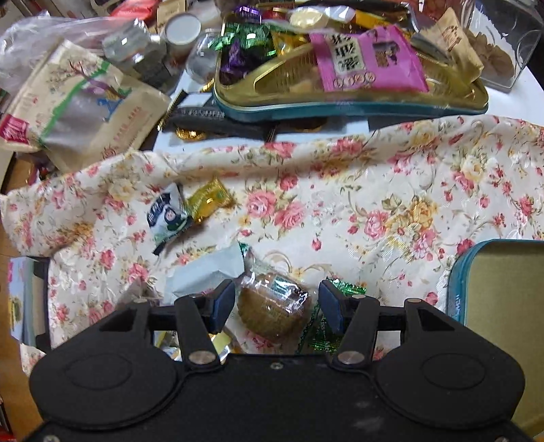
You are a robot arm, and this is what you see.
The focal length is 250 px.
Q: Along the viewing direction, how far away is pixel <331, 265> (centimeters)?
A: About 20.3 cm.
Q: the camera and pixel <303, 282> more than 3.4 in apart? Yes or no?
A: yes
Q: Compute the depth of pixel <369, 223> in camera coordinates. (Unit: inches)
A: Looks like 8.1 in.
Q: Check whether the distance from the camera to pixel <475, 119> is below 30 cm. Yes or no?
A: yes
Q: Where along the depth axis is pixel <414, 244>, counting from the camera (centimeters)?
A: Roughly 19.5 cm.
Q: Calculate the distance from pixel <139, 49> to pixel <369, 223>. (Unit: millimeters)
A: Approximately 343 mm.
